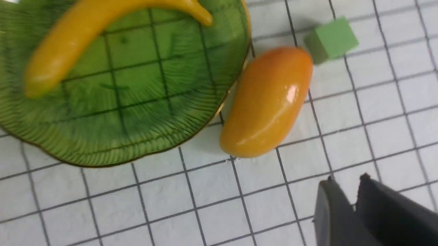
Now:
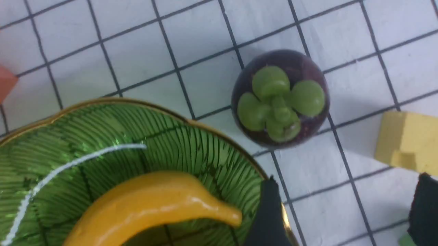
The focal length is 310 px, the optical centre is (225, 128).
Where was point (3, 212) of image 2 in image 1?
out of view
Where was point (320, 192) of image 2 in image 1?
out of view
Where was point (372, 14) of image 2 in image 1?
out of view
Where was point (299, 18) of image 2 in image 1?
out of view
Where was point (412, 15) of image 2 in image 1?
out of view
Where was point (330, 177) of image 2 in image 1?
out of view
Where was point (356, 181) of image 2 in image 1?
out of view
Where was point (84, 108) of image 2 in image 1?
out of view
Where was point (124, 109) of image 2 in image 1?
out of view
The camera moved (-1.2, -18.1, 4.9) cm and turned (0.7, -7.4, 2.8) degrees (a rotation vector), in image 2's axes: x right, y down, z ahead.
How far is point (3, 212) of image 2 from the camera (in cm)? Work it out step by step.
Match in image 1: out of view, so can't triangulate
Estimated depth ≈ 23.3 cm
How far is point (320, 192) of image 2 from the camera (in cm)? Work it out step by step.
Match in image 1: out of view, so can't triangulate
Estimated depth ≈ 24.0 cm
